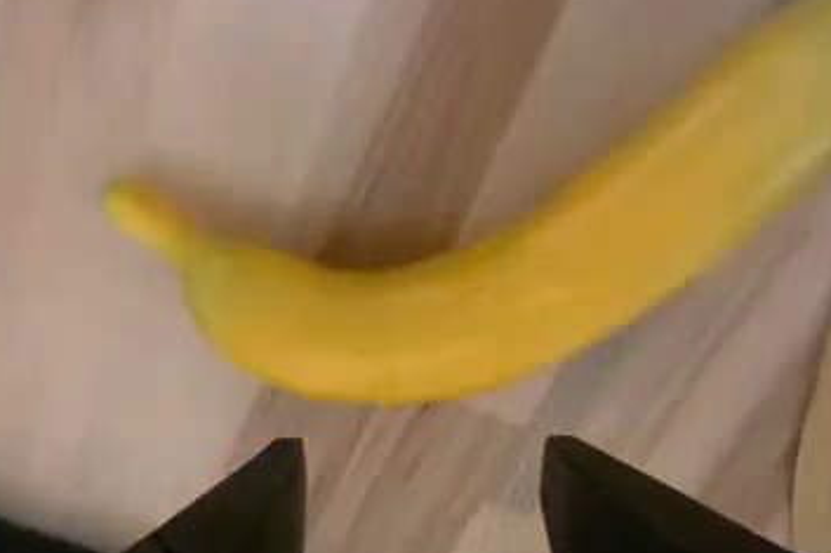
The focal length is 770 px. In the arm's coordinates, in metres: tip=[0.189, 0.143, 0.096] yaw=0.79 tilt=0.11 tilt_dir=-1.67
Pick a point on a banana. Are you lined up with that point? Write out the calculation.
Banana: pixel (431, 330)
Where the gripper would land: (426, 289)
Gap right in the image ≈ 0.001 m
Gap up in the image ≈ -0.008 m
Image right, in the arm's axes = (cos(yaw), sin(yaw)) = (cos(0.79), sin(0.79)) = (0.704, 0.710)
Image up, in the arm's axes = (-sin(yaw), cos(yaw)) = (-0.710, 0.704)
Move = gap right × image right + gap up × image up = 0.001 × (0.704, 0.710) + (-0.008) × (-0.710, 0.704) = (0.006, -0.005) m
New position = tip + move = (0.189, 0.143) + (0.006, -0.005) = (0.195, 0.138) m
Distance to move = √(0.006² + (-0.005)²) = 0.008 m
Lined up (within 0.02 m)? 0.008 < 0.02, so yes
